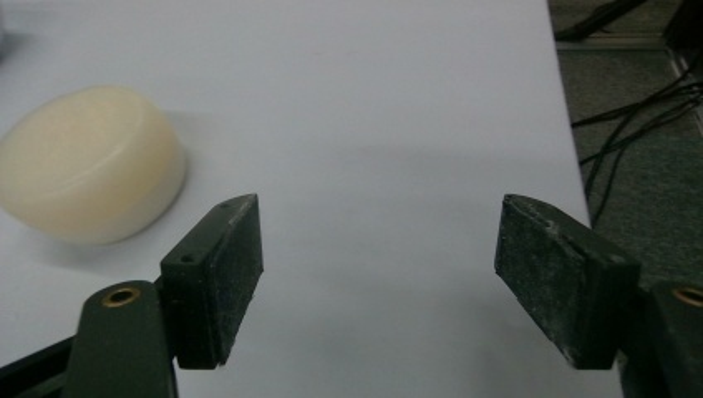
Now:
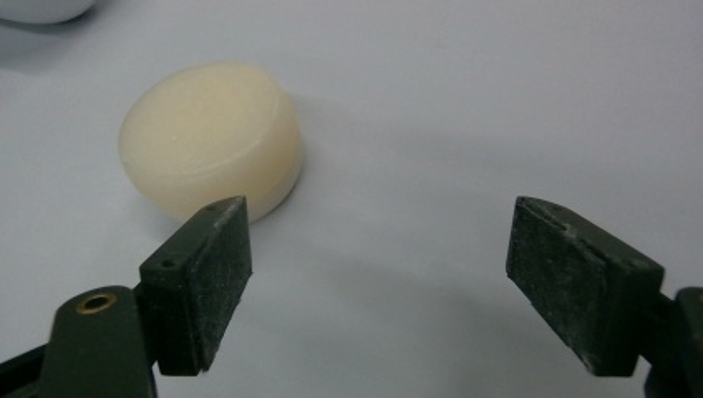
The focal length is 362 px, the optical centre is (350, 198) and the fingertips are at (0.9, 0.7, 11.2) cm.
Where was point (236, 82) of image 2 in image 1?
[104, 102]
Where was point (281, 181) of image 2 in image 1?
[153, 189]
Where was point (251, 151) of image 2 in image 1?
[113, 162]
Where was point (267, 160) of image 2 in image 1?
[132, 169]
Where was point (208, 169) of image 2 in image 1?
[69, 183]
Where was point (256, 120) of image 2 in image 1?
[119, 133]
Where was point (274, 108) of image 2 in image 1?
[138, 121]
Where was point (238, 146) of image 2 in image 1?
[100, 159]
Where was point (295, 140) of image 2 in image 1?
[172, 151]
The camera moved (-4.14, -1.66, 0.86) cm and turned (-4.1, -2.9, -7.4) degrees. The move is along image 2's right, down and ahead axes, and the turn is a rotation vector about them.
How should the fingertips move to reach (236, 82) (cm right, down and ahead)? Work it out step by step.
In image 1: (104, 102)
Lens distortion: small
Without the rotation = (104, 102) rotated by (4.1, 2.9, 7.4) degrees = (140, 47)
Disparity in x = 140 − 236 = -96 px
Pixels from centre = 140 − 350 = -210 px
Depth = (focal length × move right − pixels from centre × move ahead) / disparity = (362 × (-4.14) − (-210) × 0.86) / (-96) = (-1498.68 − (-180.6)) / (-96) = -1318.08 / (-96) = 13.7 cm
Right of the camera = (x − centre x) × depth / focal length = (236 − 350) × 13.7 / 362 = -4.3 cm
Down from the camera = (y − centre y) × depth / focal length = (82 − 198) × 13.7 / 362 = -4.4 cm
From the fingertips = (right, down, depth) − fingertips = (-4.3, -4.4, 13.7) − (0.9, 0.7, 11.2) = (-5.2, -5.1, 2.5) cm
Between the fingers? no
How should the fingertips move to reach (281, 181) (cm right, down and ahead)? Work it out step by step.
In image 1: (153, 189)
Lens distortion: small
Without the rotation = (153, 189) rotated by (4.1, 2.9, 7.4) degrees = (179, 140)
Disparity in x = 179 − 281 = -102 px
Pixels from centre = 179 − 350 = -171 px
Depth = (focal length × move right − pixels from centre × move ahead) / disparity = (362 × (-4.14) − (-171) × 0.86) / (-102) = (-1498.68 − (-147.06)) / (-102) = -1351.62 / (-102) = 13.3 cm
Right of the camera = (x − centre x) × depth / focal length = (281 − 350) × 13.3 / 362 = -2.5 cm
Down from the camera = (y − centre y) × depth / focal length = (181 − 198) × 13.3 / 362 = -0.6 cm
From the fingertips = (right, down, depth) − fingertips = (-2.5, -0.6, 13.3) − (0.9, 0.7, 11.2) = (-3.4, -1.3, 2.1) cm
Between the fingers? no
